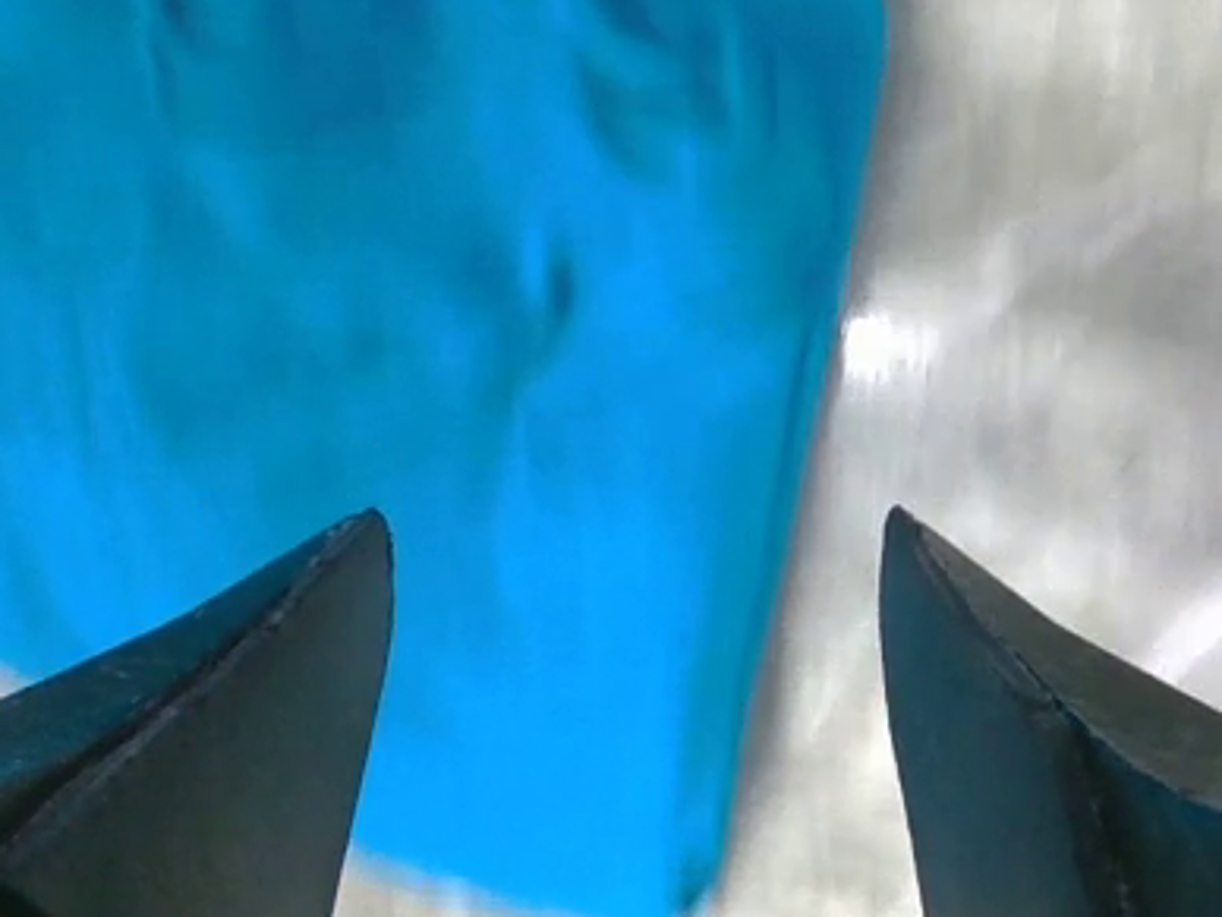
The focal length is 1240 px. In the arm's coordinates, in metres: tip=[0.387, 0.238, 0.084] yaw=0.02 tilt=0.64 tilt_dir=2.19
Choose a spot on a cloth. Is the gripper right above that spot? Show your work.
Cloth: at (385, 48)
Where the gripper would land: (791, 382)
Offset right in the image ~ -0.071 m
Offset up in the image ~ 0.050 m
Image right, in the arm's axes = (cos(yaw), sin(yaw)) = (cos(0.02), sin(0.02)) = (1.000, 0.020)
Image up, in the arm's axes = (-sin(yaw), cos(yaw)) = (-0.020, 1.000)
Move = offset right * image right + offset up * image up = -0.071 * (1.000, 0.020) + 0.050 * (-0.020, 1.000) = (-0.072, 0.049) m
Target = tip + move = (0.387, 0.238) + (-0.072, 0.049) = (0.315, 0.287) m
Length of the move = sqrt((-0.072)**2 + 0.049**2) = 0.087 m
Lined up (within 0.02 m)? 0.087 >= 0.02, so no
